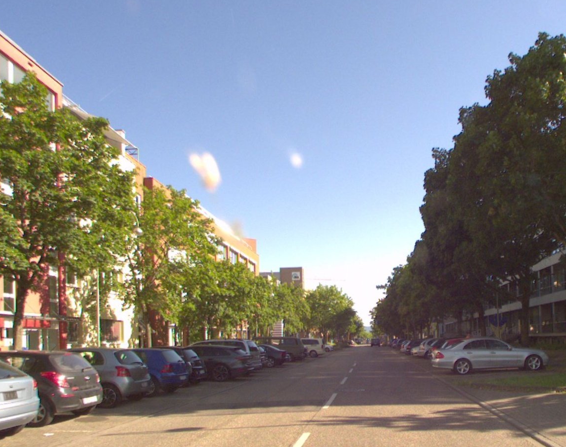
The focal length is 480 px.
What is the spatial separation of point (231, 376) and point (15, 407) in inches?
466

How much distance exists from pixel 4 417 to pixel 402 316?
145 ft

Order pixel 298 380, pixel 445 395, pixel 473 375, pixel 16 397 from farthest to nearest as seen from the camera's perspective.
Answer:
pixel 298 380
pixel 473 375
pixel 445 395
pixel 16 397

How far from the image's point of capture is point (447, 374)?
18448 millimetres

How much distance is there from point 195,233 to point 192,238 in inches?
82.9

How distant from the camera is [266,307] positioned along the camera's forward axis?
49135 millimetres

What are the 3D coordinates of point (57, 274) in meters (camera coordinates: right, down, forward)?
(-12.01, 3.00, 28.88)

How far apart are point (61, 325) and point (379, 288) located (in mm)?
42498

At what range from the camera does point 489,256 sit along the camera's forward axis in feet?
73.5

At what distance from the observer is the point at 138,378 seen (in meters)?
12.8

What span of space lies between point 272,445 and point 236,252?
5915cm

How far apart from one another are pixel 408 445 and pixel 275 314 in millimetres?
52217

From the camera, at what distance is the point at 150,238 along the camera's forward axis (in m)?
28.0

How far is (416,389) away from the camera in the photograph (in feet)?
44.0

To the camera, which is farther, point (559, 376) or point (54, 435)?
point (559, 376)

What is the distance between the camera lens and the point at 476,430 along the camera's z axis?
6.93 m

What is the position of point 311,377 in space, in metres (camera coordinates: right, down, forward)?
(1.25, 6.45, 20.03)

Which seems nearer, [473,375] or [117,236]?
[473,375]

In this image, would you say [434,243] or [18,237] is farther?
[434,243]

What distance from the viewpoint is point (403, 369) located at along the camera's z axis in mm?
22591

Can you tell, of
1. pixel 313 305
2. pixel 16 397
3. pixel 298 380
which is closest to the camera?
pixel 16 397

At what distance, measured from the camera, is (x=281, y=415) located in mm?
9454

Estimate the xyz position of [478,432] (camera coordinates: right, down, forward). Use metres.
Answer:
(3.13, 3.25, 6.86)
